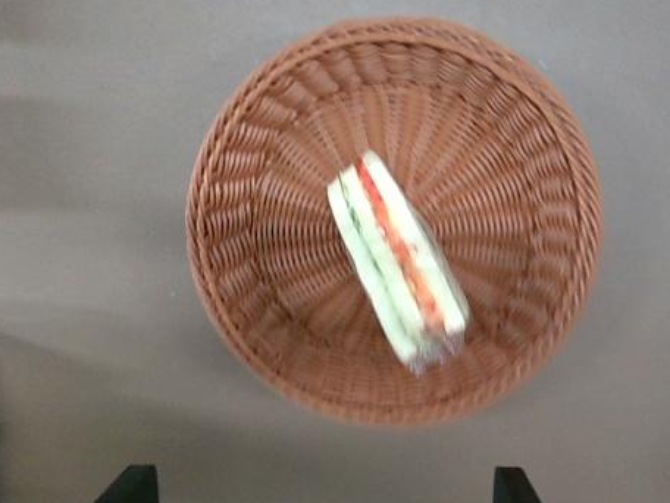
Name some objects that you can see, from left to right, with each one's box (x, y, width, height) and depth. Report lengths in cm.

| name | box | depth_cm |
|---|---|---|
| brown wicker basket | [187, 18, 414, 407] | 42.5 |
| wrapped sandwich | [328, 151, 141, 223] | 35.0 |

